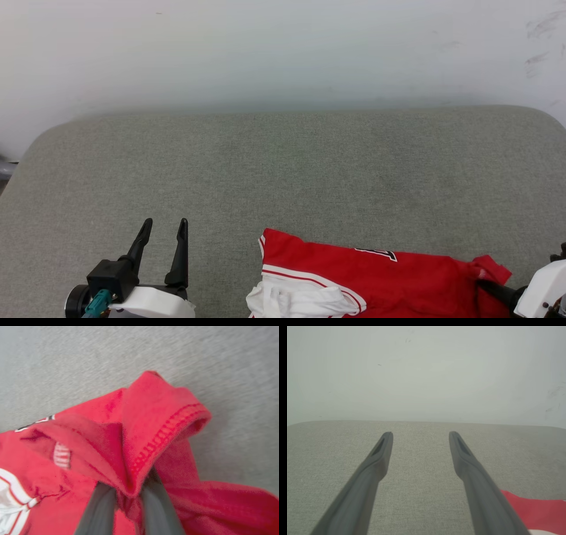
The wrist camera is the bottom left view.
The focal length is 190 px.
Judge whether the spot at pixel column 241, row 345 lies more than 300 mm away from the camera. Answer in JSON.
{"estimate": false}

I'd like the distance from the camera to the spot at pixel column 50, row 483. (Unit: millimeters) Roughly is fine. Answer in JSON.
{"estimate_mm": 213}

Camera-to-spot at pixel column 249, row 426 range? (Unit: millimeters) Roughly is fine. Answer in JSON.
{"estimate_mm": 134}

What's the distance to the spot at pixel column 255, row 371 from the camera position? (Unit: millimeters) Roughly is fine. Answer in JSON.
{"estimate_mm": 133}

